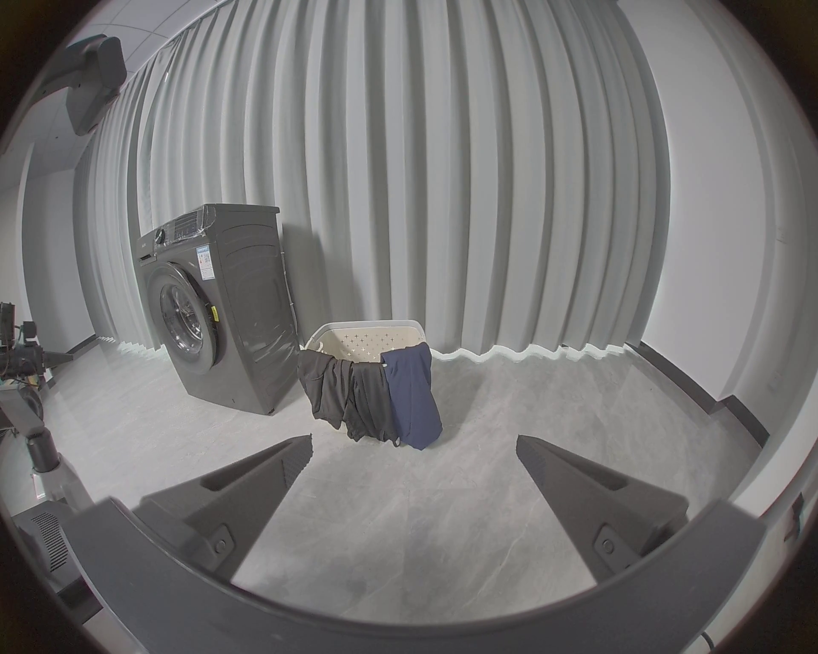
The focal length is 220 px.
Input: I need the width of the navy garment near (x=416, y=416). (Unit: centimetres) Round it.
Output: Width-wise, the navy garment near (x=416, y=416) comes in at 12 centimetres.
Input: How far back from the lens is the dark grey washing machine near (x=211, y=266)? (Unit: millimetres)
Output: The distance between the lens and the dark grey washing machine near (x=211, y=266) is 548 millimetres.
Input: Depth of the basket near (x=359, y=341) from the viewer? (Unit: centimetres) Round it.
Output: The z-distance from the camera to the basket near (x=359, y=341) is 88 centimetres.
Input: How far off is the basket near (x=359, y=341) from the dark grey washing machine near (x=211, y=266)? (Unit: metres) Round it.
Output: The estimated distance from the basket near (x=359, y=341) to the dark grey washing machine near (x=211, y=266) is 0.60 metres.
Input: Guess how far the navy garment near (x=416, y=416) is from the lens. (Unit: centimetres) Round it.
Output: Looking through the camera, the navy garment near (x=416, y=416) is about 64 centimetres away.
